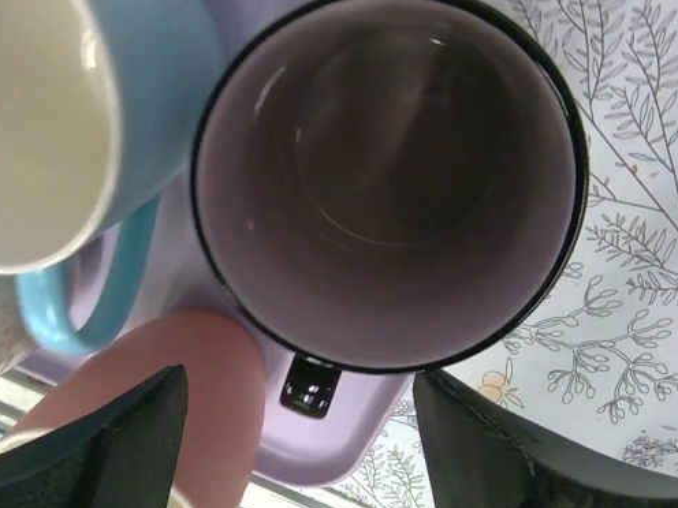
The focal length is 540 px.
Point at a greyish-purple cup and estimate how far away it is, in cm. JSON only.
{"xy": [390, 159], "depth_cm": 19.4}
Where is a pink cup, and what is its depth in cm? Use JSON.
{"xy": [202, 340], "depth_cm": 21.5}
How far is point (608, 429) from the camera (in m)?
0.235
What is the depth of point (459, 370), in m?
0.237
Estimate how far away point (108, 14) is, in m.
0.104
